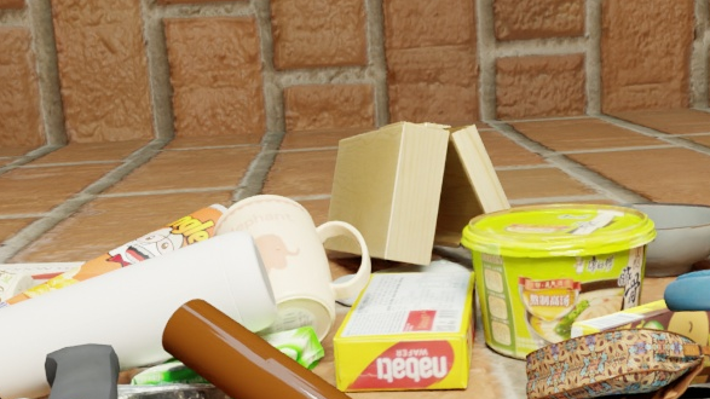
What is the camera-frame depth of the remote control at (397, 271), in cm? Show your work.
Opposite edges: (336, 299), (470, 269)
Real size across the line of sight: about 12.9 cm
Apparent size = sqrt((470 - 336)^2 + (299 - 269)^2) = 137 px
Focal length: about 1110 px
Depth = focal length * real size / apparent size = 1110 * 12.9 / 137 = 104.5 cm
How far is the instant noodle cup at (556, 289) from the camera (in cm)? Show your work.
Opposite edges: (460, 239), (654, 239)
Real size across the line of sight: about 14.8 cm
Apparent size = 654 - 460 = 194 px
Depth = focal length * real size / apparent size = 1110 * 14.8 / 194 = 84.7 cm
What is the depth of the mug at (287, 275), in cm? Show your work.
Opposite edges: (215, 234), (362, 234)
Real size across the line of sight: about 11.0 cm
Apparent size = 362 - 215 = 147 px
Depth = focal length * real size / apparent size = 1110 * 11.0 / 147 = 83.1 cm
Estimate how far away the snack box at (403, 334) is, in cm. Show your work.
Opposite edges: (333, 336), (472, 336)
Real size across the line of sight: about 10.7 cm
Apparent size = 472 - 333 = 139 px
Depth = focal length * real size / apparent size = 1110 * 10.7 / 139 = 85.4 cm
